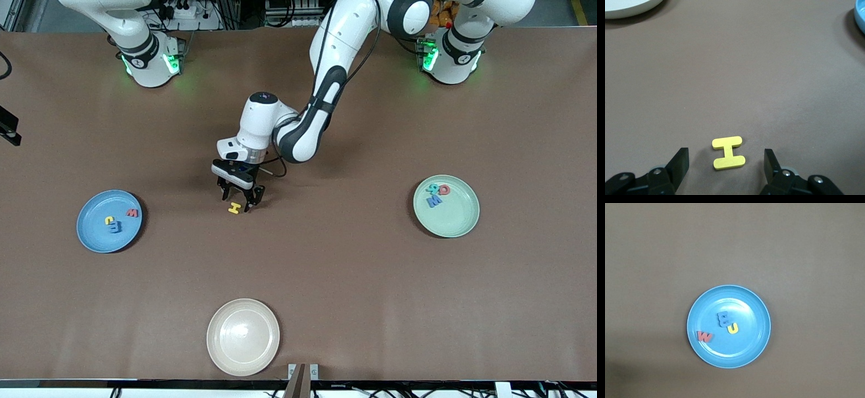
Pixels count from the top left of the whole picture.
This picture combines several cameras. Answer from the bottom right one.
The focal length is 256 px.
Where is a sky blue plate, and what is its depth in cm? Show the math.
Location: (753, 349)
Opposite edges: (686, 326), (771, 326)
Apparent span = 771 - 686 = 85 px
True span ≈ 19.9 cm
Distance from the camera = focal length · true span / apparent span = 256 · 19.9 / 85 = 59.9 cm
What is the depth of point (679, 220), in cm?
60.1
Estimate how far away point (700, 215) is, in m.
0.603
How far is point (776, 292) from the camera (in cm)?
62.6
